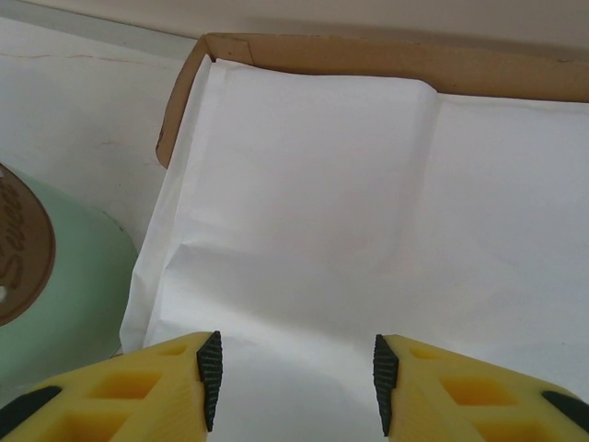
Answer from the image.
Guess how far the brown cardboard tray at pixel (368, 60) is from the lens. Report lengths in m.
0.164

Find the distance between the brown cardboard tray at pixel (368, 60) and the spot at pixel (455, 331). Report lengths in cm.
12.1

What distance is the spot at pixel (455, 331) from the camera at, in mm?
135

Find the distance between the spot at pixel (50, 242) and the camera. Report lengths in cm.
13.0

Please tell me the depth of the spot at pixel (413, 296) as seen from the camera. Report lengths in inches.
5.5

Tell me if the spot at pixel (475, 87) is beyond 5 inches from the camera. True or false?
True

